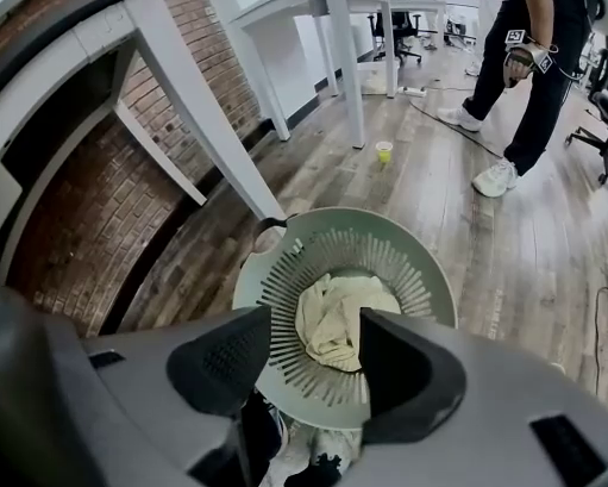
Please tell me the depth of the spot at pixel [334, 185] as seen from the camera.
0.738m.

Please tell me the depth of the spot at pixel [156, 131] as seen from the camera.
0.622m.

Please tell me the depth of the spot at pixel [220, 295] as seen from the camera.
0.669m.

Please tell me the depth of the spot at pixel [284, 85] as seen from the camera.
0.849m.

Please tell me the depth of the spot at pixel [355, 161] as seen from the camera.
0.763m.

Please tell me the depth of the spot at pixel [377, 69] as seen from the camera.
0.863m.

